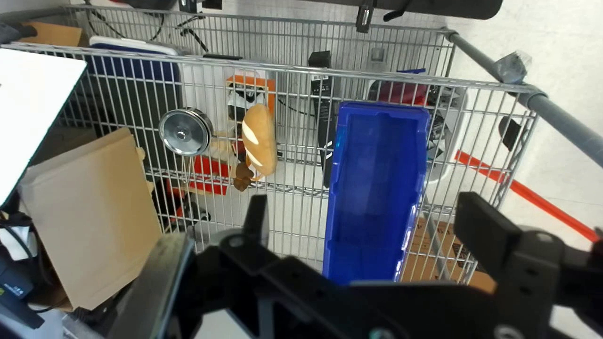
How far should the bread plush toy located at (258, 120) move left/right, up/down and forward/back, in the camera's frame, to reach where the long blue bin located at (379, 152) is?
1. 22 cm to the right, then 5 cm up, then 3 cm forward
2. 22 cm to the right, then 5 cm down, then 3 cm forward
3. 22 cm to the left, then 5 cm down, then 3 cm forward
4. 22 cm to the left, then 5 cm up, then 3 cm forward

2.

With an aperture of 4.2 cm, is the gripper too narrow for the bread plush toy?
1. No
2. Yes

2.

